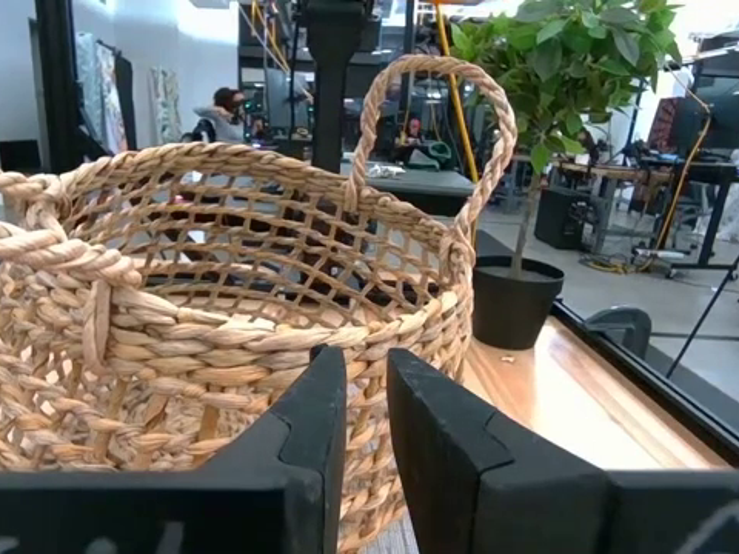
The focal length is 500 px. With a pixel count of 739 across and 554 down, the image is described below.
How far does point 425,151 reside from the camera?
1.527m

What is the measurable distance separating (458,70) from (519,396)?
336mm

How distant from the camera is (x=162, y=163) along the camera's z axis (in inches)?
13.32

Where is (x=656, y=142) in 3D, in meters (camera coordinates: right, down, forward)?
(2.592, -1.223, 4.746)

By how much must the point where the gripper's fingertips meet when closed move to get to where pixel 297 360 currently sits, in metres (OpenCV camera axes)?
(-0.028, 0.011, 0.072)

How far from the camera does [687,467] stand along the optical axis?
0.442 m

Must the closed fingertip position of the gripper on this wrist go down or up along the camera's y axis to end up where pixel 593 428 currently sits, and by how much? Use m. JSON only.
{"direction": "down", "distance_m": 0.123}

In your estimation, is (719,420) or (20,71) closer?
(719,420)

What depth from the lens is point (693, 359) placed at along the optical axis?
9.470 ft

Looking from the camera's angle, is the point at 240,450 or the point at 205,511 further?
the point at 240,450

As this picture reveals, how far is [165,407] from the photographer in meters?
0.180

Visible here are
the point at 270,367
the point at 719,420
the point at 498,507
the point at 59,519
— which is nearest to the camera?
the point at 59,519

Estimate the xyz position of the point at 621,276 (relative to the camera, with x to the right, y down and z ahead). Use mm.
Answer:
(2141, -6, 4454)

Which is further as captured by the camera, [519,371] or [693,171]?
[693,171]

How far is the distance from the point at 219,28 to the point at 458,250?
5.259 meters

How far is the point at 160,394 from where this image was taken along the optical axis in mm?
179

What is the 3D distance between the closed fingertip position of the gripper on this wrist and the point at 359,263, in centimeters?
32.0

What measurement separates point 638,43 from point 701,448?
0.387 meters

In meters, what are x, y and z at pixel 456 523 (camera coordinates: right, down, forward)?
(0.012, 0.034, 0.069)

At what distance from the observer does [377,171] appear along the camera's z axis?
131.4 cm

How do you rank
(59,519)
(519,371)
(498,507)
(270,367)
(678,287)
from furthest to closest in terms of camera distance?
1. (678,287)
2. (519,371)
3. (270,367)
4. (498,507)
5. (59,519)

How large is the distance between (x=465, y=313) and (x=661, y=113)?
210.60 inches

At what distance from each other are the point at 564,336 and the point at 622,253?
465.2 cm

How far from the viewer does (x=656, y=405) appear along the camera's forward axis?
54.0 cm

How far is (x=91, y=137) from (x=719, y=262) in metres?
5.342

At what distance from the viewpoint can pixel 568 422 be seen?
49.1 cm

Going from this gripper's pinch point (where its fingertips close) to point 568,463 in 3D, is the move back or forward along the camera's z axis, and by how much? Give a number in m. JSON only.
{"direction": "back", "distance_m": 0.047}
